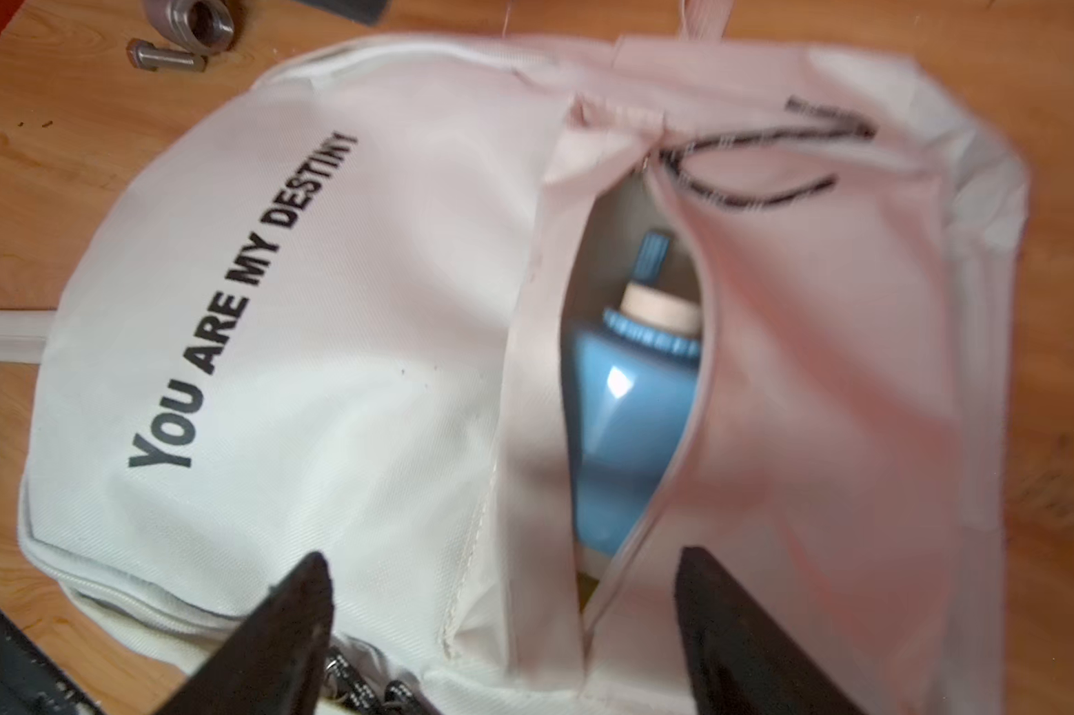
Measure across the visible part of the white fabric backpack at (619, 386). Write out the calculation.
Physical size ≈ 39.7 cm
Opposite edges: (37, 383), (1006, 389)
Size in the image = √((1006 - 37)² + (389 - 383)²) = 969 px
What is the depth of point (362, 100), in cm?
23.9
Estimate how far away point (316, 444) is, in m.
0.16
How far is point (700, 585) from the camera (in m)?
0.09
